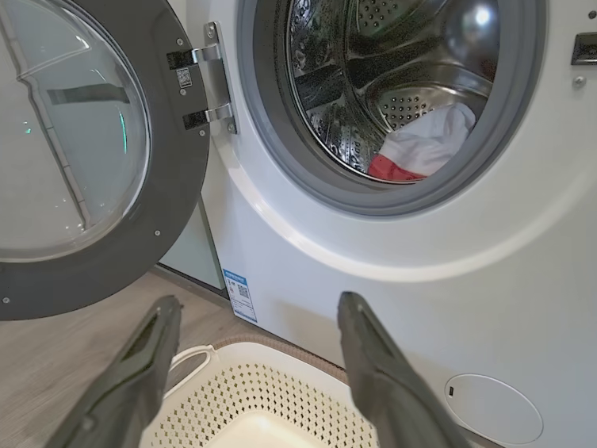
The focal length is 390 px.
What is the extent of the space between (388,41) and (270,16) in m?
0.301

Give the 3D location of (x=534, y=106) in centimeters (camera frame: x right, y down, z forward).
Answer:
(19.1, -9.5, 33.5)

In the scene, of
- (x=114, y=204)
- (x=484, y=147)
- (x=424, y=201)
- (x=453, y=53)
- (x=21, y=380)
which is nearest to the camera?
(x=484, y=147)

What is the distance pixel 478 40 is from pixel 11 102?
0.628 m

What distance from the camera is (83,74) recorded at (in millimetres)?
410

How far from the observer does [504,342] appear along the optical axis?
431 mm

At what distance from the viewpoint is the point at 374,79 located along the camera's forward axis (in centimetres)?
72.7

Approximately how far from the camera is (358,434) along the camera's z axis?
46.8 centimetres

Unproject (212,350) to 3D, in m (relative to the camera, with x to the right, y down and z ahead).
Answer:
(-0.122, 0.181, 0.535)

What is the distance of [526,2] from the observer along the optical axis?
1.000ft

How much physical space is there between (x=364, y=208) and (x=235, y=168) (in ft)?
0.692

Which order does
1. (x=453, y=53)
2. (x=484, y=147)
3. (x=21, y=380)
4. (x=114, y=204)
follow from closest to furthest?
(x=484, y=147), (x=114, y=204), (x=453, y=53), (x=21, y=380)

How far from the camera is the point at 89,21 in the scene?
1.276 feet

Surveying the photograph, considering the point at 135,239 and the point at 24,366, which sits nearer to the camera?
the point at 135,239

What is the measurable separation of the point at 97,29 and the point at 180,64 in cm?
10.5

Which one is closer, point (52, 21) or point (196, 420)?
point (52, 21)

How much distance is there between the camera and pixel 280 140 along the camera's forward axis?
1.701 feet

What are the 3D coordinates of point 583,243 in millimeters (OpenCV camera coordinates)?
(236, 16, 340)

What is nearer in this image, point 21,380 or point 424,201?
point 424,201

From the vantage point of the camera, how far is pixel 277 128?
520 millimetres

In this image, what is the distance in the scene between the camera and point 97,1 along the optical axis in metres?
0.390

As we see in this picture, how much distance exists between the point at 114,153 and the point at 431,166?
1.408 ft

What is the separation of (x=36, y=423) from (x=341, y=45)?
0.875m
